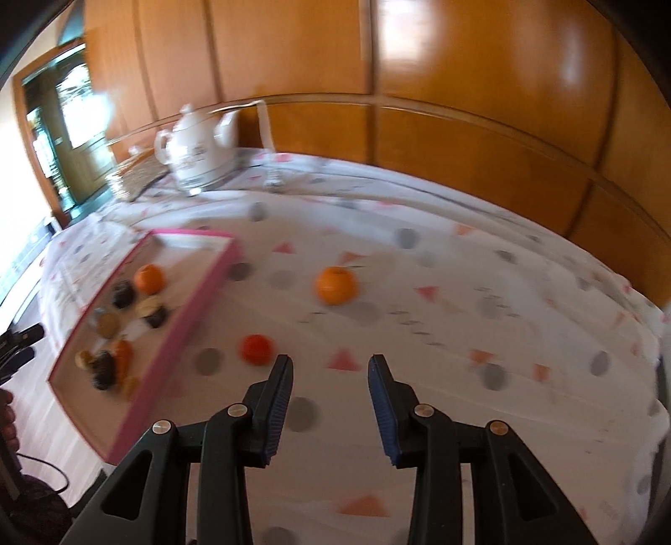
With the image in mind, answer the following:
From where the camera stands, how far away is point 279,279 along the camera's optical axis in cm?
30.0

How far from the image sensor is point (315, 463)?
17.2 cm

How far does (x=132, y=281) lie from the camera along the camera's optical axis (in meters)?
0.308

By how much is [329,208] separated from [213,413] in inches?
11.68

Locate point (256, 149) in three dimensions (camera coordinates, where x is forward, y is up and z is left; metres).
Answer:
(0.517, 0.330, 0.171)

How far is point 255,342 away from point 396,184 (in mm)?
338

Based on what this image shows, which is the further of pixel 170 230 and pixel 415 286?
pixel 170 230

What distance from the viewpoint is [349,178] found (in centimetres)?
43.1

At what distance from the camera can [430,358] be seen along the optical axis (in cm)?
23.2

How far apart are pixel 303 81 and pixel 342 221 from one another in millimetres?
302

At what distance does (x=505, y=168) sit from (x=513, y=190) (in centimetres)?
4.1

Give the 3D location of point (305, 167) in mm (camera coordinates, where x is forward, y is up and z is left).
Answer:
(474, 248, 50)

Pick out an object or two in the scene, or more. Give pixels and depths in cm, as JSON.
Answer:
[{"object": "kettle", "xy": [196, 146], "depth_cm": 40.4}, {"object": "orange", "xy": [336, 285], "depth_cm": 25.6}, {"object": "red fruit", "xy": [256, 349], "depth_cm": 22.0}, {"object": "box", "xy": [201, 293], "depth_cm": 25.5}]

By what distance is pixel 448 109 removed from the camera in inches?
11.62

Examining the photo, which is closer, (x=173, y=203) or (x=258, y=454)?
(x=258, y=454)

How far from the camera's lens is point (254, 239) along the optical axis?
34.8 cm

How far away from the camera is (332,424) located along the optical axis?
195 millimetres

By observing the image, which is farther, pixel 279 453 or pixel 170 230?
pixel 170 230
